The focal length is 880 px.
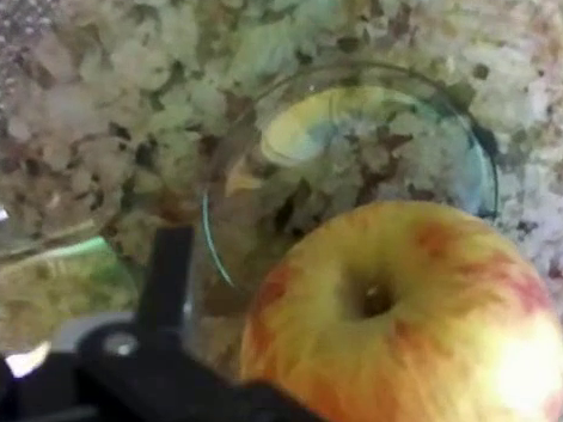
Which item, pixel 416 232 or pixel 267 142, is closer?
pixel 416 232

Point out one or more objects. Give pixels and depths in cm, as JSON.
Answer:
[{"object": "apple", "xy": [403, 320], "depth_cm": 21.0}]

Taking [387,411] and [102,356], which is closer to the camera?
[102,356]

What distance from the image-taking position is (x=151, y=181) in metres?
0.263

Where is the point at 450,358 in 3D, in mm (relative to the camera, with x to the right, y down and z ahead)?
(39, 34, 204)

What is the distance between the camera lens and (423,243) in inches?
8.62

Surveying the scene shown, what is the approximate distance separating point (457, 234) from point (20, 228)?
13.2cm

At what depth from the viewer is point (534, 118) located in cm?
26.2

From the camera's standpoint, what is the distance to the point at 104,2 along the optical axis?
0.243 m

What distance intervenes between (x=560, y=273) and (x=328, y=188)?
0.082 m

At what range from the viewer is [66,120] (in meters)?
0.255

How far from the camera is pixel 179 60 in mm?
250

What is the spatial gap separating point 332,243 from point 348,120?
1.85 inches

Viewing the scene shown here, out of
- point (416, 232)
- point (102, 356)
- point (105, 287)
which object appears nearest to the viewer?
point (102, 356)

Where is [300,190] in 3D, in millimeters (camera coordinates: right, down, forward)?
(6, -6, 267)

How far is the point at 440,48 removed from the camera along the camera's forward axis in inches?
9.96

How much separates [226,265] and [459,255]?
0.283 feet

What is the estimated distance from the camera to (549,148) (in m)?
0.266
